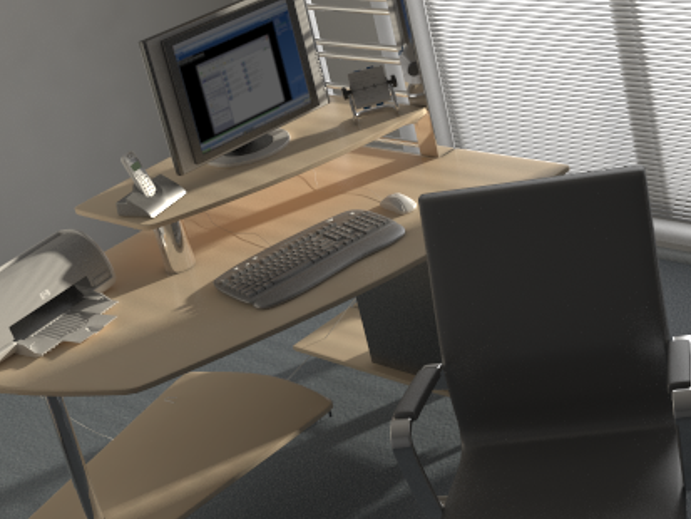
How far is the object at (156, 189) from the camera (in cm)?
383.3
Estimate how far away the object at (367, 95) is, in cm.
413.8
